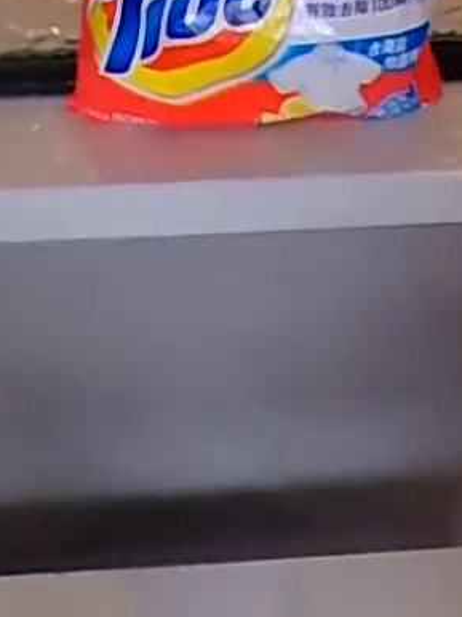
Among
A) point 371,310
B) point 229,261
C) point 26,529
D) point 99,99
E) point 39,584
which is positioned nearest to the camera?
point 99,99

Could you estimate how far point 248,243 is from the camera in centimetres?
49.9

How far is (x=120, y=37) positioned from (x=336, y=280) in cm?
19.7

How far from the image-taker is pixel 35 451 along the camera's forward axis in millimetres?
673

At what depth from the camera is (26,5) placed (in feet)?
1.544

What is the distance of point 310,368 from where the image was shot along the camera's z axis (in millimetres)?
626

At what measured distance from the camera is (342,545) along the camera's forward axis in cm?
78.0

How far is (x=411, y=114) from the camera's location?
18.98 inches

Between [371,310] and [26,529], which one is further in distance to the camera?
[26,529]

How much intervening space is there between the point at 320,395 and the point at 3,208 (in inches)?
10.85

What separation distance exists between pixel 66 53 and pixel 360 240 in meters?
0.183

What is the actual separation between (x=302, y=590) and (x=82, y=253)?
11.59 inches

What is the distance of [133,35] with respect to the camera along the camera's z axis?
41.6 centimetres

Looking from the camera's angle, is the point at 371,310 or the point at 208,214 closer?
the point at 208,214

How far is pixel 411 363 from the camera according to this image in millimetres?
627

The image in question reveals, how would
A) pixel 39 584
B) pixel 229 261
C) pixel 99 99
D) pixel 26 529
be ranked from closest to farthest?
pixel 99 99
pixel 229 261
pixel 39 584
pixel 26 529

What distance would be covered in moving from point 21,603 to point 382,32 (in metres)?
0.434

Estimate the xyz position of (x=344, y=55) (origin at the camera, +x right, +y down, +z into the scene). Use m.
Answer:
(0.054, -0.120, 0.439)

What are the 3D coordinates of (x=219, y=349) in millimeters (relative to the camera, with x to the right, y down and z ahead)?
(-7, 26, 603)

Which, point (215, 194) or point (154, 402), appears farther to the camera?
point (154, 402)

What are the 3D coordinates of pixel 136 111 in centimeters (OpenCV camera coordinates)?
(-4.6, -9.7, 46.3)

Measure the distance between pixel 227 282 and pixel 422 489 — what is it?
300 mm

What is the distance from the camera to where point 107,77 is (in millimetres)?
441
